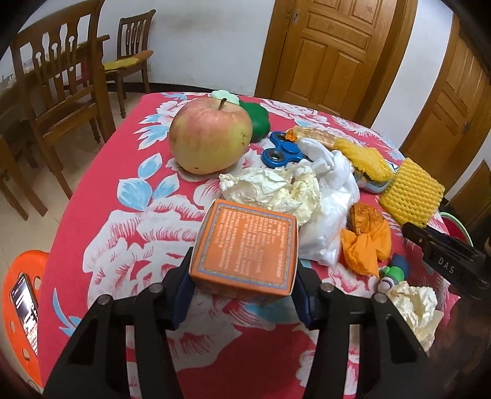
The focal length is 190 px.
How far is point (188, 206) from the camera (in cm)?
15.0
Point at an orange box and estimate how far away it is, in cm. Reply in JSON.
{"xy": [246, 248], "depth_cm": 8.7}
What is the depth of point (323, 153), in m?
0.15
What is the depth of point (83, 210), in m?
0.13
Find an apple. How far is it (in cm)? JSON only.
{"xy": [210, 132], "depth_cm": 12.9}
